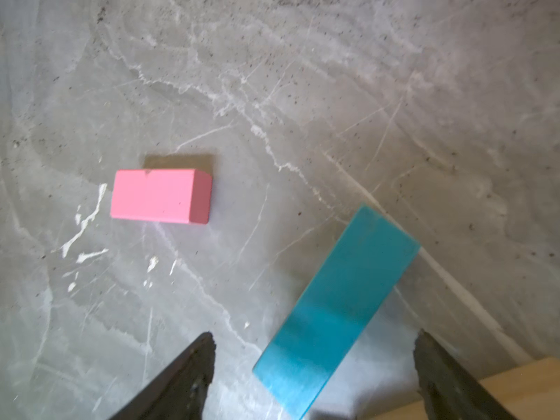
1. How far would my fingertips travel in a straight line to get to the blue block at (337,309), in cm? Return JSON.
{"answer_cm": 1.7}
